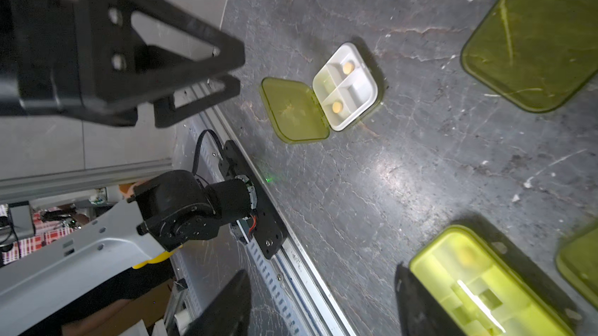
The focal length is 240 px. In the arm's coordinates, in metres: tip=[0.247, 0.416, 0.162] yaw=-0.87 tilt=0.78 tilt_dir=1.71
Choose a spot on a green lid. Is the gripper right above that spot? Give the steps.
Green lid: pixel (298, 120)
Where the gripper would land: (440, 196)
Gap right in the image ~ -0.124 m
Gap up in the image ~ 0.062 m
Image right, in the arm's axes = (cos(yaw), sin(yaw)) = (cos(-0.87), sin(-0.87)) = (0.645, -0.764)
Image up, in the arm's axes = (-sin(yaw), cos(yaw)) = (0.764, 0.645)
Move = gap right * image right + gap up * image up = -0.124 * (0.645, -0.764) + 0.062 * (0.764, 0.645) = (-0.033, 0.135) m
New position = tip + move = (0.247, 0.416) + (-0.033, 0.135) = (0.214, 0.551) m
Length of the move = sqrt((-0.033)**2 + 0.135**2) = 0.139 m
Lined up (within 0.02 m)? 0.139 >= 0.02, so no
